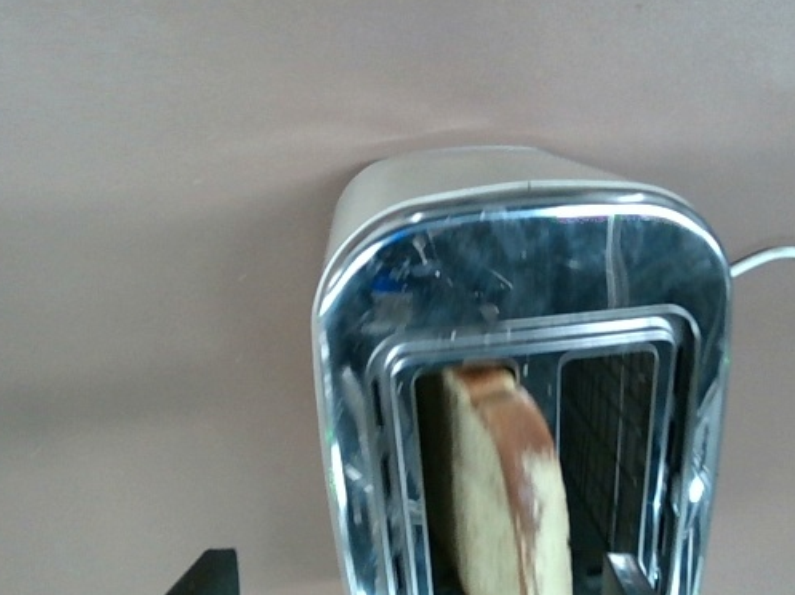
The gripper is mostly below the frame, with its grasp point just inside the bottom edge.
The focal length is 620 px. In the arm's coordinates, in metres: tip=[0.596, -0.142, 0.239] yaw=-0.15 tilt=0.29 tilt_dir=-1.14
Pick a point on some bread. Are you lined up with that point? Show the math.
Bread: pixel (507, 499)
Going straight down, the gripper lands at: (407, 447)
Error right in the image ≈ 0.028 m
Error up in the image ≈ -0.001 m
Image right, in the arm's axes = (cos(yaw), sin(yaw)) = (cos(-0.15), sin(-0.15)) = (0.989, -0.149)
Image up, in the arm's axes = (-sin(yaw), cos(yaw)) = (0.149, 0.989)
Move = error right × image right + error up × image up = 0.028 × (0.989, -0.149) + (-0.001) × (0.149, 0.989) = (0.028, -0.005) m
Goal = tip + move = (0.596, -0.142) + (0.028, -0.005) = (0.624, -0.147) m
Length of the move = √(0.028² + (-0.005)²) = 0.028 m
Lined up (within 0.02 m)? 0.028 ≥ 0.02, so no
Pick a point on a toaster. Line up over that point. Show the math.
Toaster: pixel (551, 267)
Going straight down, the gripper lands at: (407, 447)
Error right in the image ≈ 0.050 m
Error up in the image ≈ 0.064 m
Image right, in the arm's axes = (cos(yaw), sin(yaw)) = (cos(-0.15), sin(-0.15)) = (0.989, -0.149)
Image up, in the arm's axes = (-sin(yaw), cos(yaw)) = (0.149, 0.989)
Move = error right × image right + error up × image up = 0.050 × (0.989, -0.149) + 0.064 × (0.149, 0.989) = (0.059, 0.056) m
Goal = tip + move = (0.596, -0.142) + (0.059, 0.056) = (0.655, -0.086) m
Length of the move = √(0.059² + 0.056²) = 0.081 m
Lined up before moving (within 0.02 m)? 0.081 ≥ 0.02, so no
